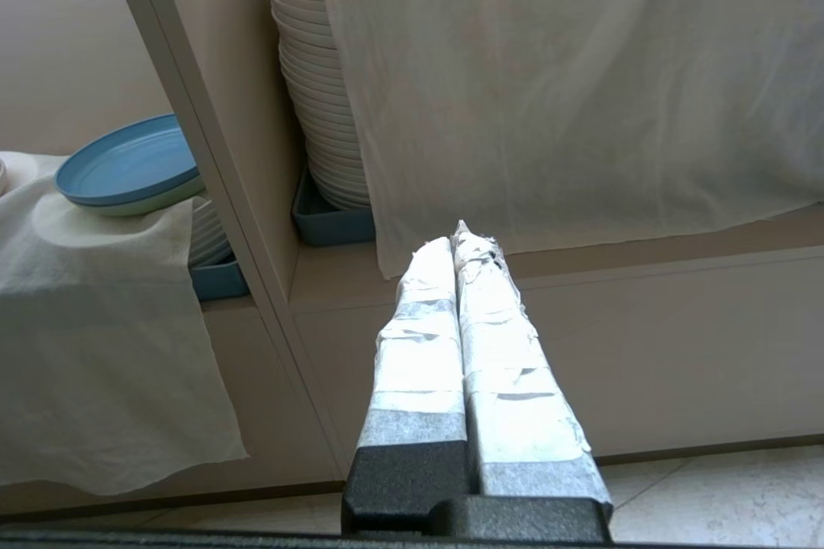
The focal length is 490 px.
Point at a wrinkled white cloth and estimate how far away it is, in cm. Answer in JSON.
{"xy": [77, 397], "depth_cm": 51.9}
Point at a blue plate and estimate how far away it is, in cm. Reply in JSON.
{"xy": [134, 162], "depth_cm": 56.5}
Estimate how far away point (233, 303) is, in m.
0.485
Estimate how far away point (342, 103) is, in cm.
46.7
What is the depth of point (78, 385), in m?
0.513
